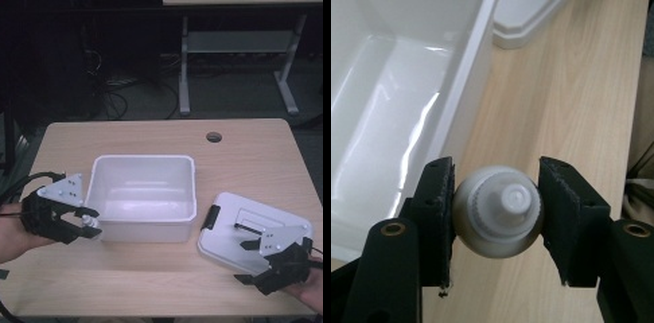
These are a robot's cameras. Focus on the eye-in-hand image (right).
How far into the scene is the small white bottle at (498,213), counting from the camera?
[1] 8 cm
[2] 3 cm
[3] 6 cm
[4] 4 cm
1
Width of the small white bottle at (498,213) please.
[1] 9 cm
[2] 5 cm
[3] 1 cm
[4] 3 cm
4
